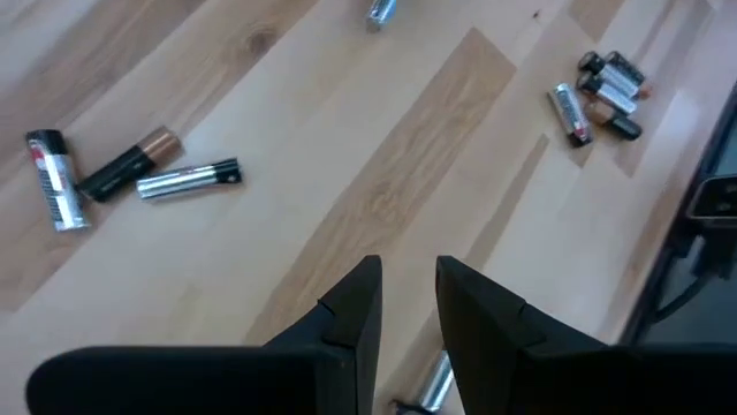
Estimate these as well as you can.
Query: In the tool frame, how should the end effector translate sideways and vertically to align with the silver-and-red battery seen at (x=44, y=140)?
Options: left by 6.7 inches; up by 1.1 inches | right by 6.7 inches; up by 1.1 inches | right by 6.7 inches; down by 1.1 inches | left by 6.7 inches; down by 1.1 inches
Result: left by 6.7 inches; up by 1.1 inches
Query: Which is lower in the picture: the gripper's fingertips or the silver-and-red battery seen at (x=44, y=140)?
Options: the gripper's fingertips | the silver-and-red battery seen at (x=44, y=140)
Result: the gripper's fingertips
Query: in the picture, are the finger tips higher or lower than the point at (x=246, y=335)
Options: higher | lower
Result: higher
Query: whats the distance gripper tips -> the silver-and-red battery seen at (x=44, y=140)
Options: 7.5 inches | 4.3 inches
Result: 7.5 inches
